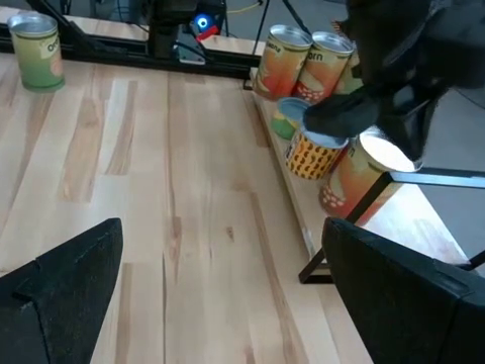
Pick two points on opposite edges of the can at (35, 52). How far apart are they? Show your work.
Real span ≈ 6.6 cm
Endpoints: (16, 57), (60, 46)
Apparent span = √((60 - 16)² + (57 - 46)²) = 45 px
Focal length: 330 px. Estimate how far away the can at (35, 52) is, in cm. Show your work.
Depth = focal length × real span / apparent span = 330 × 6.6 / 45 = 48.4 cm
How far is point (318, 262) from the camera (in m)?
0.346
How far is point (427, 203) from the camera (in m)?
0.441
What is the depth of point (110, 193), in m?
0.420
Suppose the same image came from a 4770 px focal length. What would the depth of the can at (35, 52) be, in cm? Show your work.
Depth = focal length × real span / apparent span = 4770 × 6.6 / 45 = 699.6 cm
